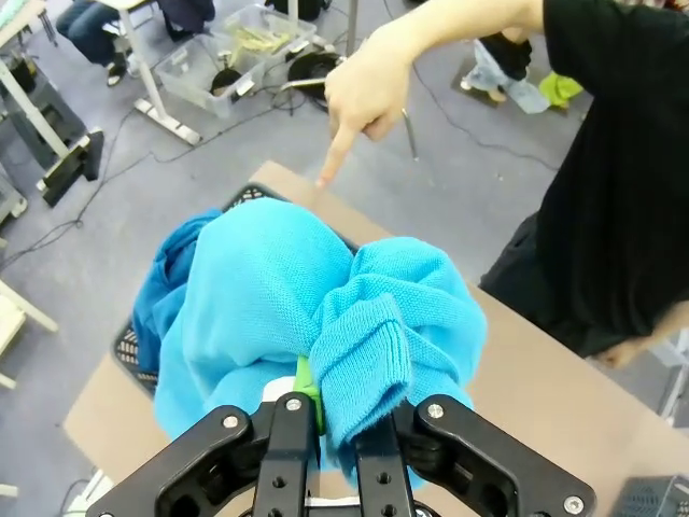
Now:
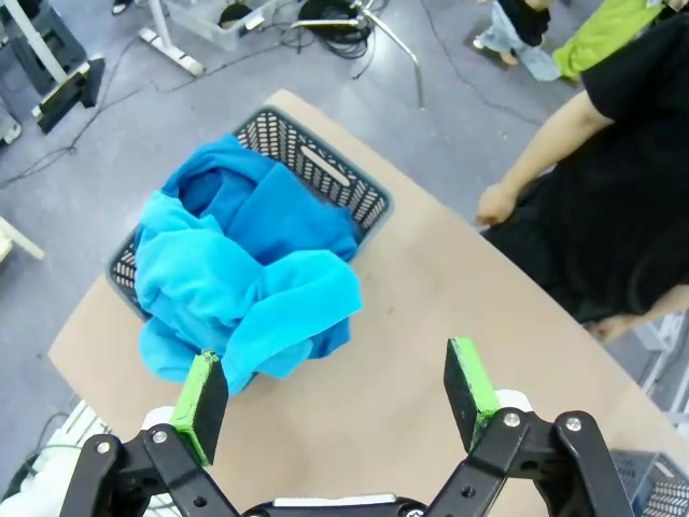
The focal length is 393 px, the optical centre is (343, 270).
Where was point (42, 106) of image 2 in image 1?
[46, 179]
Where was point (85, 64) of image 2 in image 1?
[85, 137]
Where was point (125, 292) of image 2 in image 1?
[130, 369]
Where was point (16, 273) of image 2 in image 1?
[31, 344]
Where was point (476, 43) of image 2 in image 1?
[463, 85]
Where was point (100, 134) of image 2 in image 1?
[105, 206]
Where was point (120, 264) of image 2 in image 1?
[123, 343]
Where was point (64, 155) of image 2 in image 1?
[71, 228]
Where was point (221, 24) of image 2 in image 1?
[213, 91]
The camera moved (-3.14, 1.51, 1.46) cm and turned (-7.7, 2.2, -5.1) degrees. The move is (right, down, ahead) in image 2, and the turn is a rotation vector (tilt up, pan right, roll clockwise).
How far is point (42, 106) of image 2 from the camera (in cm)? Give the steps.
Match in image 1: (46, 179)
Lens distortion: too large to triangulate
Estimated depth ≈ 139.1 cm
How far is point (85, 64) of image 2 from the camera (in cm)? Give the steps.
Match in image 1: (85, 137)
Lens distortion: too large to triangulate
Estimated depth ≈ 148.4 cm
